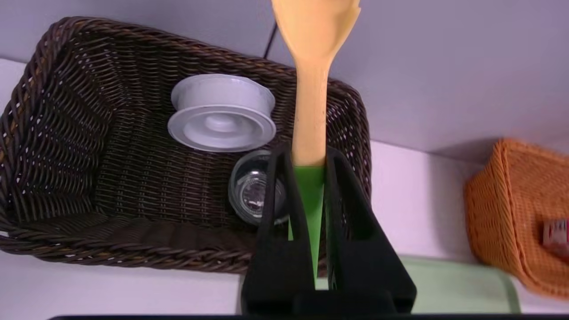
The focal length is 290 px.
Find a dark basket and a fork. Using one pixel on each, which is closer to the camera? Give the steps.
Dark basket: pixel (57, 133), depth ≈ 24.3 cm
Fork: pixel (311, 88), depth ≈ 11.7 cm
Compare the depths: 11.7 < 24.3
Closer: fork
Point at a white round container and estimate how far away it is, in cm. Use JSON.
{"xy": [221, 120], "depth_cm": 29.2}
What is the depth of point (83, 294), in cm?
26.8
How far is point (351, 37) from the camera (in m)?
0.256
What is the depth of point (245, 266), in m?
0.227
